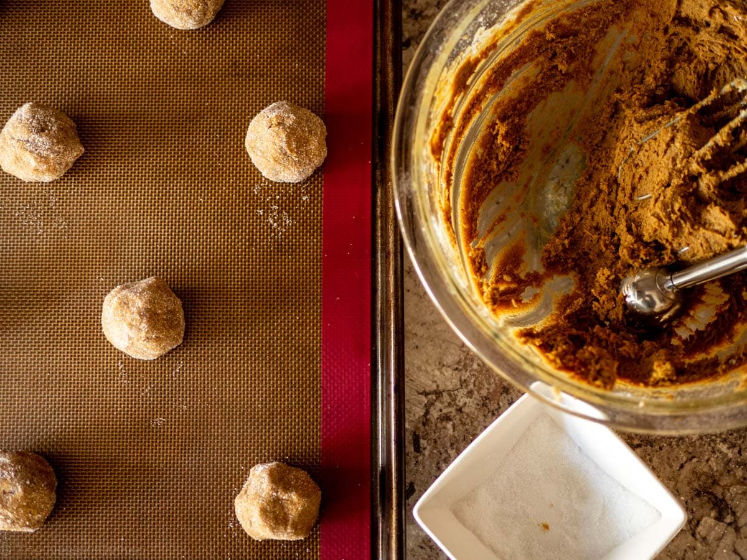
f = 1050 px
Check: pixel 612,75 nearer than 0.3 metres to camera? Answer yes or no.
No
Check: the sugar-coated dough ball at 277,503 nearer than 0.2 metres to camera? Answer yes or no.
No
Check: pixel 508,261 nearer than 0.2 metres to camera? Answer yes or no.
No
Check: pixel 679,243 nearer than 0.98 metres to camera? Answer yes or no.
Yes
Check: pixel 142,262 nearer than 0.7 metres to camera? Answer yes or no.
Yes
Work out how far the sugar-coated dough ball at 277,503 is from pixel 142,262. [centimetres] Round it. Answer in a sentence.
Measured in 3D, the distance from the sugar-coated dough ball at 277,503 to pixel 142,262 is 12 centimetres.
